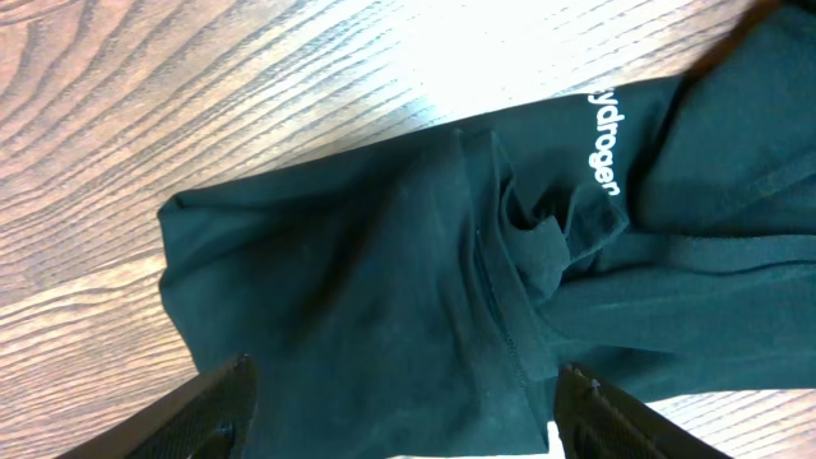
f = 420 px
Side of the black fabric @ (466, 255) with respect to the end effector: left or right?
right
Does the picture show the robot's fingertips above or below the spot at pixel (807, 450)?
above
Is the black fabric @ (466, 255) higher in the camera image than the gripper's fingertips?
yes
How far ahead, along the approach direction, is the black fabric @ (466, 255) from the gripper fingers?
0.102 m
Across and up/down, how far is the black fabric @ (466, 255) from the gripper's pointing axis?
right 0.028 m, down 0.025 m
